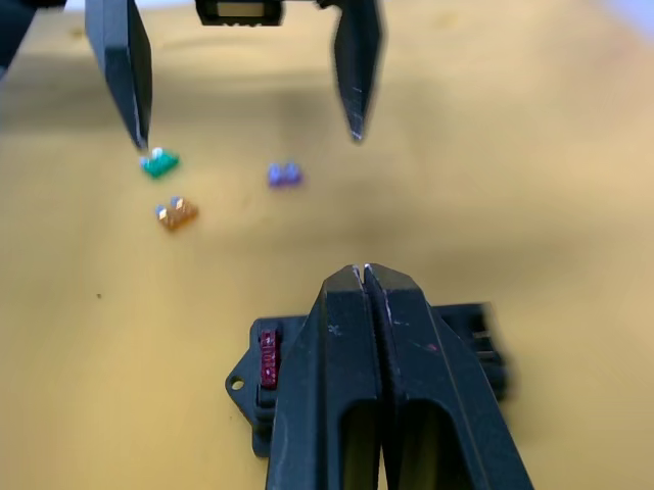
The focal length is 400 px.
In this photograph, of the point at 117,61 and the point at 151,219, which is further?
the point at 151,219

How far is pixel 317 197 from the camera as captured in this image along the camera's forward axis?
0.21 m

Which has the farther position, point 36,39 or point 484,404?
point 36,39

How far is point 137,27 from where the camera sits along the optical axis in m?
0.13

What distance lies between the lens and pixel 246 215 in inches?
8.00

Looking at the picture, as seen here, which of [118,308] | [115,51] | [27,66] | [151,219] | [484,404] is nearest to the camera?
[484,404]

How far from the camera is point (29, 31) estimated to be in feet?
0.98

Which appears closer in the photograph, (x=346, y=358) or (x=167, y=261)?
(x=346, y=358)

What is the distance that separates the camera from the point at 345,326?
6.8 centimetres

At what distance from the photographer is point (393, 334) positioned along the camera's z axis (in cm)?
6.7

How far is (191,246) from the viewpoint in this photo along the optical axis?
0.627ft

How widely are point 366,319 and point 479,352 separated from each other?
0.09m

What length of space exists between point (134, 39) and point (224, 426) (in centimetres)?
13.7

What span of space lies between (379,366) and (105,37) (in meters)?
0.13

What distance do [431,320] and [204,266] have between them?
0.14 metres

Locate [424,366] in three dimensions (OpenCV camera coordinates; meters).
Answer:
(0.015, 0.019, 0.062)

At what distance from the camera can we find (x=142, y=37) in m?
0.14

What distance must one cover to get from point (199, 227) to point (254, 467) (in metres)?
0.11

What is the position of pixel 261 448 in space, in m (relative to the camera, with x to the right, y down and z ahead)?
(-0.022, 0.069, 0.134)

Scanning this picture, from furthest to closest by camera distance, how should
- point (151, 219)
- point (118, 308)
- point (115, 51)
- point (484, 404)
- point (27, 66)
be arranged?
1. point (27, 66)
2. point (151, 219)
3. point (118, 308)
4. point (115, 51)
5. point (484, 404)

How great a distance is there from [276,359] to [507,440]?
0.284 feet

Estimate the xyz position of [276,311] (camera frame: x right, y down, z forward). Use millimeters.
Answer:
(-21, 30, 172)

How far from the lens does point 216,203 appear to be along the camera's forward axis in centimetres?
20.8
